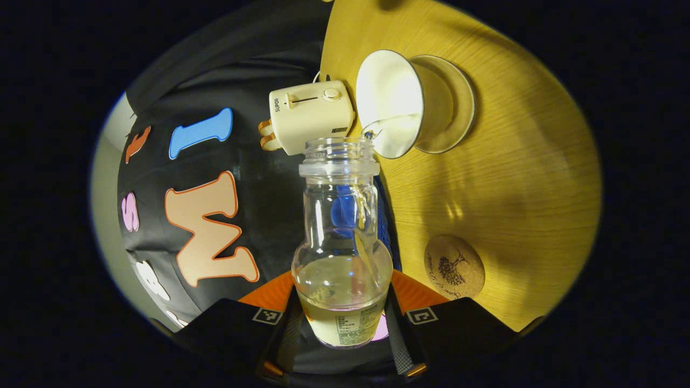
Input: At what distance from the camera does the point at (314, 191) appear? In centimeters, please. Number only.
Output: 8.7
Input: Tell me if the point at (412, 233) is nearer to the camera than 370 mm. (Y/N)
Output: Y.
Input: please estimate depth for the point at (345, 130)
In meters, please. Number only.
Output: 0.317
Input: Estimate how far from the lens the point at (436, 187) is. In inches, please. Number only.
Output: 6.5
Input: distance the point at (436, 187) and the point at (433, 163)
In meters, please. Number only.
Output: 0.030
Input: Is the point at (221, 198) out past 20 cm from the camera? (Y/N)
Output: Y.
